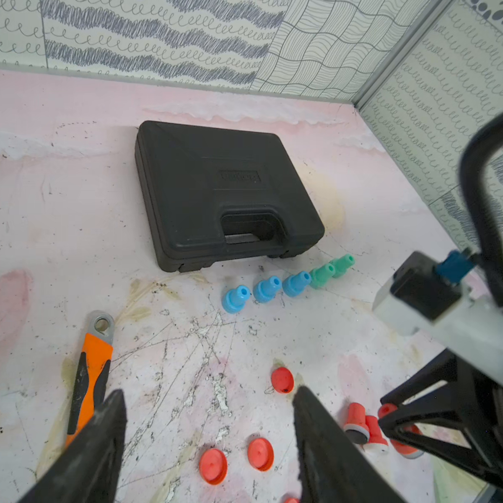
1. Along the gripper's pointing direction, how far is the fingertip plane from the black case at (x=225, y=196)? (in mm) Format: JSON
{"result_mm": 276}
2. Can you confirm the jaws are lined up with the black case at (x=225, y=196) to within 40 mm? Format: JSON
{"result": true}
